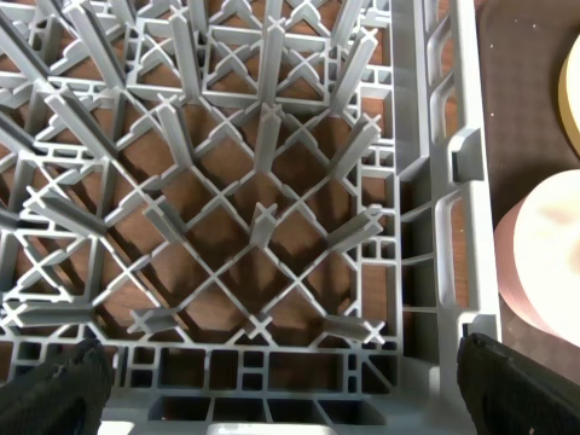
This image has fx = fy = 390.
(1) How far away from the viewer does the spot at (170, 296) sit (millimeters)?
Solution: Somewhere near 260 mm.
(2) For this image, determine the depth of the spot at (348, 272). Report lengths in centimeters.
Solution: 27.8 cm.
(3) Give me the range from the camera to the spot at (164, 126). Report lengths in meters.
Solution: Approximately 0.213 m.
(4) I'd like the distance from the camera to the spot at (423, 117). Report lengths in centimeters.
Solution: Estimated at 26.2 cm.
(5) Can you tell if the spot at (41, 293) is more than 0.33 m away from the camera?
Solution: no
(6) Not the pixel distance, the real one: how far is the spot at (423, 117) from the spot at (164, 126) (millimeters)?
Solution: 165 mm
